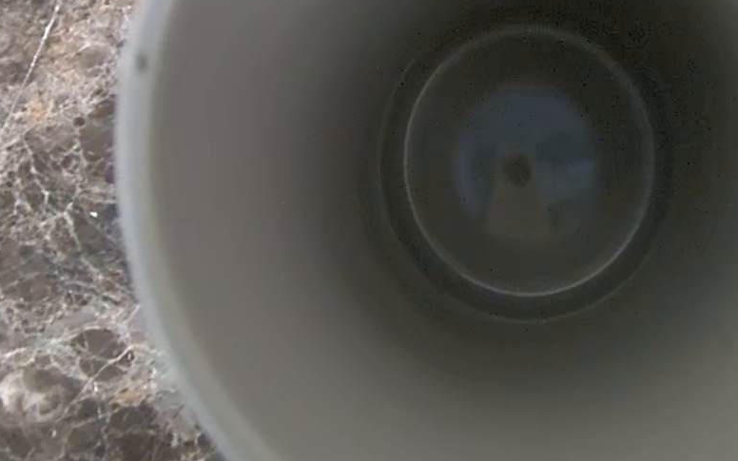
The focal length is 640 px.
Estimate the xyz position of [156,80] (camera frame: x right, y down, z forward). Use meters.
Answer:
(-0.018, -0.013, 0.063)

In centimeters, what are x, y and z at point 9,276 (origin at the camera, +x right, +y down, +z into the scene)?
(-11.0, 1.0, 24.7)

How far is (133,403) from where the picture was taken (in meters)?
0.241

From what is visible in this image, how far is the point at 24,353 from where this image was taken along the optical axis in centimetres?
24.7

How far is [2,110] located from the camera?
24.6 centimetres

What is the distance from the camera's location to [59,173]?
0.243 metres

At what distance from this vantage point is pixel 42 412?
0.246 m

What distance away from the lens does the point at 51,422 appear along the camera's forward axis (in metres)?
0.246

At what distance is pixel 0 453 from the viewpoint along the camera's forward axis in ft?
0.818

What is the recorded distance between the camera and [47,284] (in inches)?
9.65

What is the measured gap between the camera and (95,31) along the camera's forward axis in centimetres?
23.9
